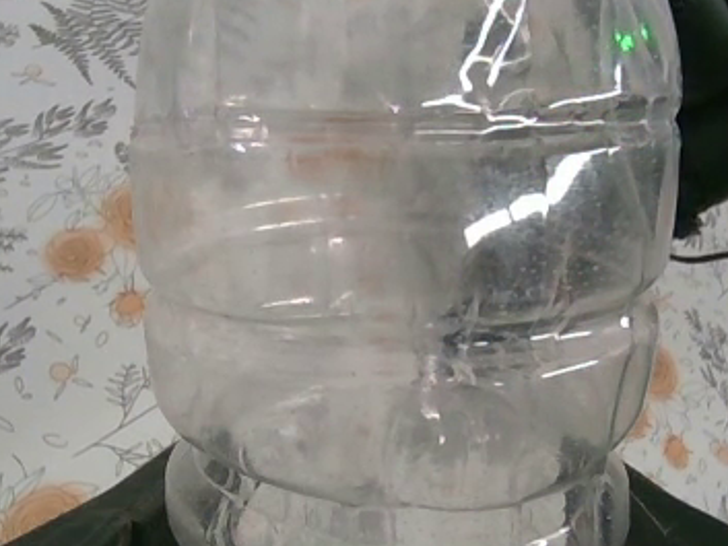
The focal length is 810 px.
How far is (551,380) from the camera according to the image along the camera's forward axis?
0.295ft

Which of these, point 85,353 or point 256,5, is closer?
point 256,5

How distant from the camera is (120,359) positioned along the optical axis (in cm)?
39.8

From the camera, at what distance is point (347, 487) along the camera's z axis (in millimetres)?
86

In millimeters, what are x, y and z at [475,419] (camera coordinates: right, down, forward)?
(12, 16, 87)

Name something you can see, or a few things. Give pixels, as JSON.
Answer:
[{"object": "clear bottle", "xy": [401, 322]}]

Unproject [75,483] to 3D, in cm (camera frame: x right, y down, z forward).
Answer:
(-13.1, 9.6, 36.3)

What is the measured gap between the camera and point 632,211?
91mm

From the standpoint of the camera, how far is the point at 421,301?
0.278 ft

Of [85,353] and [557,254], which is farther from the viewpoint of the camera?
[85,353]

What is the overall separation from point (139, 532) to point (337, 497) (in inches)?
1.10

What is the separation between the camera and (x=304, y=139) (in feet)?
0.279

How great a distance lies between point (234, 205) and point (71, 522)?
0.046 m

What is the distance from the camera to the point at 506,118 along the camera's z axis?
0.085 m

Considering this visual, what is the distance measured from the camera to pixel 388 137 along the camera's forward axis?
0.084 meters

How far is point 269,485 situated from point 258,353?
1.5 cm

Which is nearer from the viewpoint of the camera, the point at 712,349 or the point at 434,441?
the point at 434,441

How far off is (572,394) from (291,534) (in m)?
0.035
